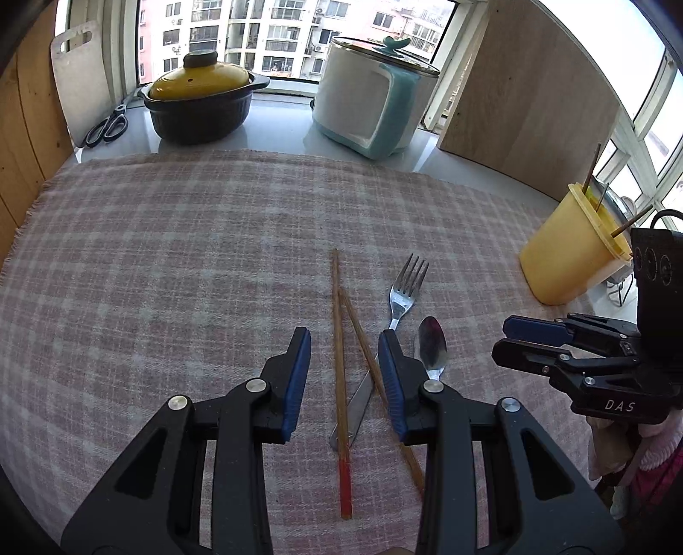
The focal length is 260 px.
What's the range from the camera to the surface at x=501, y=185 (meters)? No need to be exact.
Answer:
Looks like 0.45 m.
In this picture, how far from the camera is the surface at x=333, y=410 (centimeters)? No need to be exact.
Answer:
About 16 cm from the camera.
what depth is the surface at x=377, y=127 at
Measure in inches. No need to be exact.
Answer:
Approximately 11 in.
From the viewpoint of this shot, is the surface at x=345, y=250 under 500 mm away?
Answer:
yes
